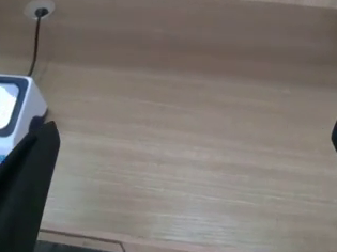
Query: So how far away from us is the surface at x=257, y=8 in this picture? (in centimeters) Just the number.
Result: 67.9
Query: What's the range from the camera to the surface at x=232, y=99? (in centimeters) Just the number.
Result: 54.9
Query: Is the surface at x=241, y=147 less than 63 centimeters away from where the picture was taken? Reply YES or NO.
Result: YES
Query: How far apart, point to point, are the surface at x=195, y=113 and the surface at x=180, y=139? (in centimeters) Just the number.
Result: 5.2
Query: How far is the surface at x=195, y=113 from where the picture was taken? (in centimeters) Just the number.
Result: 53.1
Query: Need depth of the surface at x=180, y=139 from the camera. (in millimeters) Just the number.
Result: 504
